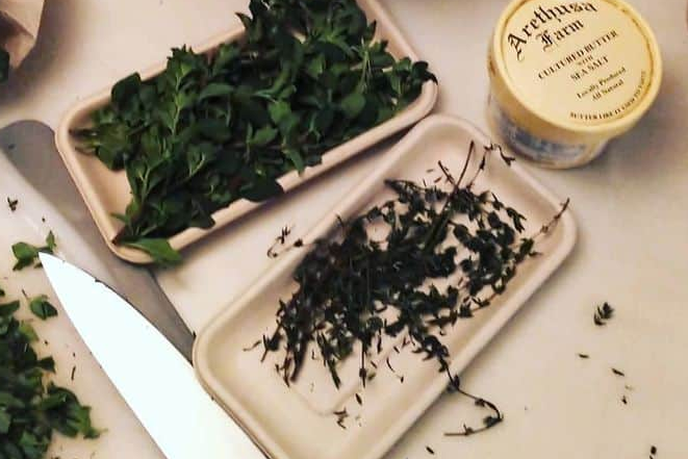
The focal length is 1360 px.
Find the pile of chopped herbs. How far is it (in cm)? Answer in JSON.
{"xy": [248, 111], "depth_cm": 76.0}
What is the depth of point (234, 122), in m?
0.764
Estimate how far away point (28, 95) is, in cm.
80.5
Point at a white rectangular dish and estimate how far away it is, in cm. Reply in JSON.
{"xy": [410, 376], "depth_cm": 71.9}
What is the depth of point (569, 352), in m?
0.734
